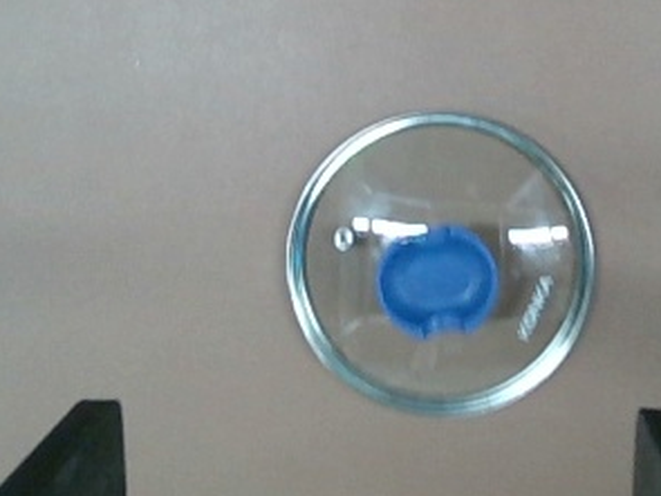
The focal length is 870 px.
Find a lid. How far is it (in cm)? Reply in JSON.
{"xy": [442, 292], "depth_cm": 44.4}
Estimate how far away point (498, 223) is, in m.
0.49
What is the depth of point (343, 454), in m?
0.50
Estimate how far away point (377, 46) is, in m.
0.49
